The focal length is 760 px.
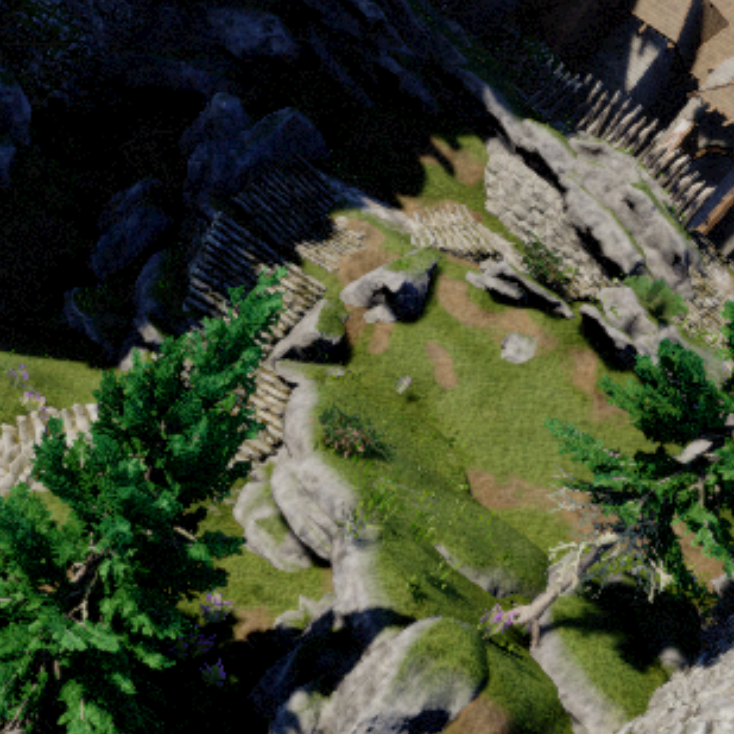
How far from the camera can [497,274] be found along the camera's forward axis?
26.6 m

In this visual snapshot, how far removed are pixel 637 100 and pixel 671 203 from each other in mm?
11232

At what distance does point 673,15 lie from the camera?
131ft

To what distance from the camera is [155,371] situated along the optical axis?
981cm

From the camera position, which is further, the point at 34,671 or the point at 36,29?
the point at 36,29

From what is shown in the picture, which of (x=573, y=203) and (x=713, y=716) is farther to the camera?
(x=573, y=203)

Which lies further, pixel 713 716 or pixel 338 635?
pixel 338 635

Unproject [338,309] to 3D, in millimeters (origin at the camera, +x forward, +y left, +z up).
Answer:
(24980, 843, 1560)

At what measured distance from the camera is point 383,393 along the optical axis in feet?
76.0

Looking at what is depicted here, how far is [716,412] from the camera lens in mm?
13402

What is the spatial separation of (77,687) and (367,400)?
12742mm

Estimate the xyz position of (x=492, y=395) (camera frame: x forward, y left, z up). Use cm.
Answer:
(2369, -394, -104)

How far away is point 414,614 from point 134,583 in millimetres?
4815

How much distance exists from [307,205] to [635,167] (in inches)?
527

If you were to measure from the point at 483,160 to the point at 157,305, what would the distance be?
17.1 m

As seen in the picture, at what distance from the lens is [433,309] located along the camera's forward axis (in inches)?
1029

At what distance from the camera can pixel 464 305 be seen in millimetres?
26469

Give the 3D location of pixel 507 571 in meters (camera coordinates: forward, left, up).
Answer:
(16.40, -3.17, -4.63)

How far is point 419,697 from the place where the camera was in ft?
36.6

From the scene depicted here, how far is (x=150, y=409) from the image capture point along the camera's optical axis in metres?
9.84

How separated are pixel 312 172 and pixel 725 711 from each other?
24.1 m

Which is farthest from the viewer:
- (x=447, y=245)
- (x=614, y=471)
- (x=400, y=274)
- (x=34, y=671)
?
(x=447, y=245)

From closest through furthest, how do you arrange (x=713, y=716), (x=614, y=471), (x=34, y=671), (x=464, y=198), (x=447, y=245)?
(x=713, y=716) → (x=34, y=671) → (x=614, y=471) → (x=447, y=245) → (x=464, y=198)
